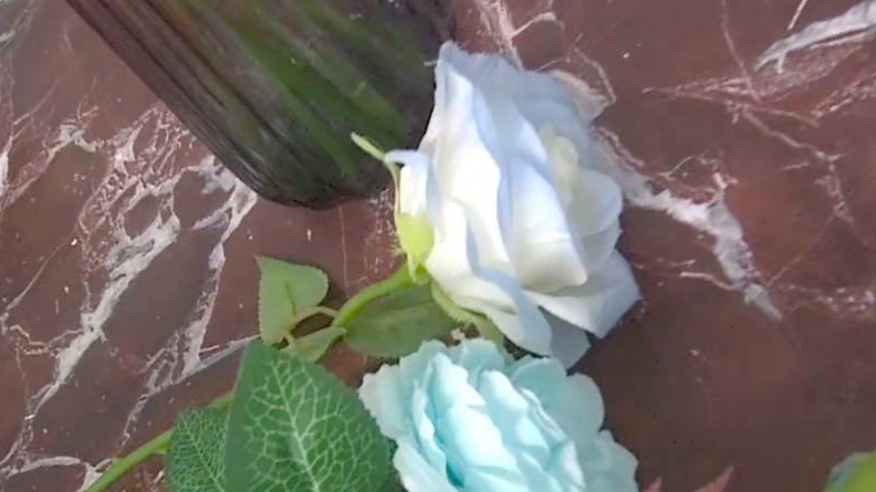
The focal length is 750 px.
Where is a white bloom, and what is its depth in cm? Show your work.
Pixel: (508, 188)
Opposite edges: (439, 58), (583, 351)
Size in the image = sqrt((583 - 439)^2 + (351 - 58)^2) = 326 px
Real size ≈ 8.4 cm
Depth = focal length * real size / size in the image = 750 * 8.4 / 326 = 19.3 cm
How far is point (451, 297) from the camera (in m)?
0.201
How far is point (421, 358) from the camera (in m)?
0.195
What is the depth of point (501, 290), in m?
0.184
